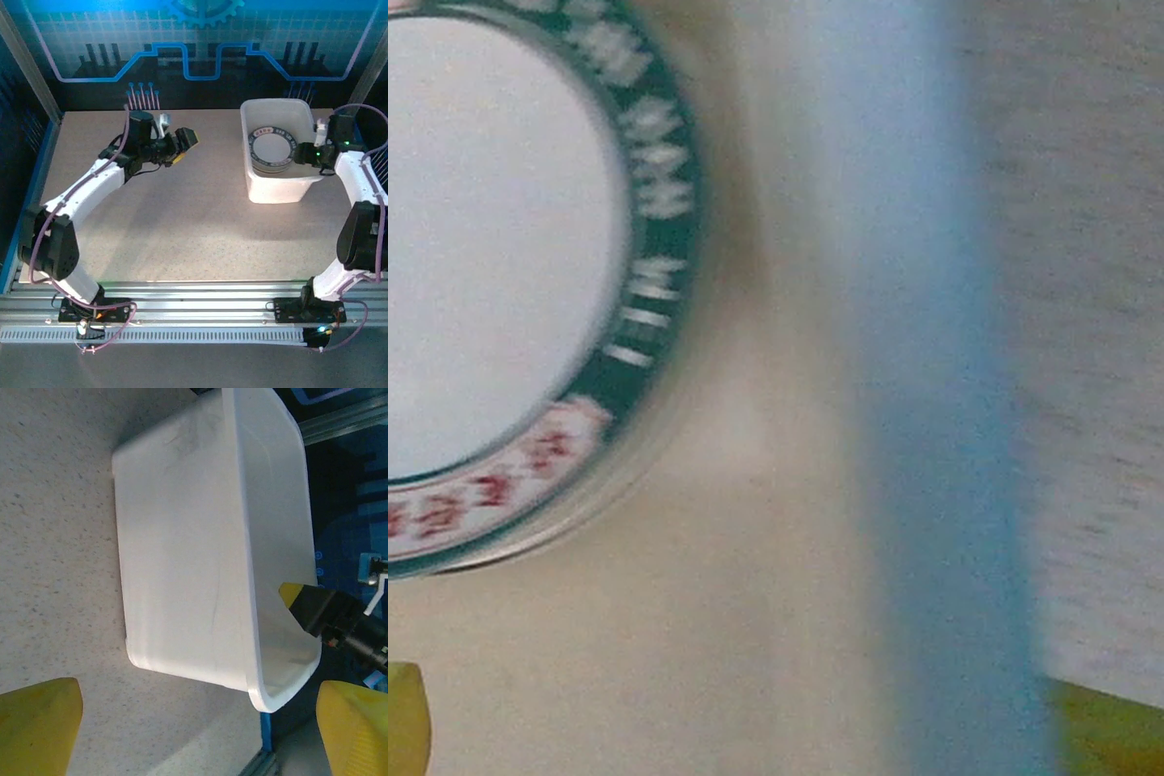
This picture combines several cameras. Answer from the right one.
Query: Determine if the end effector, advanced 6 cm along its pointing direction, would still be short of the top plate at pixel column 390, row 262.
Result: Yes
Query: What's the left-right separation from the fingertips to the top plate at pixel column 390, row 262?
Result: Left by 0.080 m
